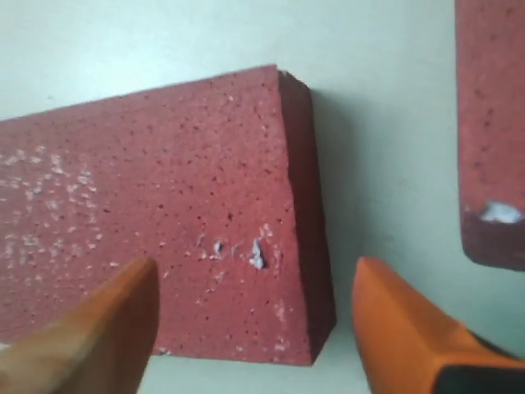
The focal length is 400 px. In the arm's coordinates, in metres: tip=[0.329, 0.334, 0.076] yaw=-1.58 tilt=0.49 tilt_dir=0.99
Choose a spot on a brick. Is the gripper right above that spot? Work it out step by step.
Brick: pixel (186, 174)
Spot straight below the gripper: (304, 250)
Offset right in the image ~ -0.051 m
Offset up in the image ~ 0.029 m
Image right, in the arm's axes = (cos(yaw), sin(yaw)) = (cos(-1.58), sin(-1.58)) = (-0.009, -1.000)
Image up, in the arm's axes = (-sin(yaw), cos(yaw)) = (1.000, -0.009)
Move = offset right * image right + offset up * image up = -0.051 * (-0.009, -1.000) + 0.029 * (1.000, -0.009) = (0.029, 0.051) m
Goal = tip + move = (0.329, 0.334) + (0.029, 0.051) = (0.358, 0.385) m
Length of the move = sqrt(0.029**2 + 0.051**2) = 0.059 m
Lined up (within 0.02 m)? 0.059 >= 0.02, so no
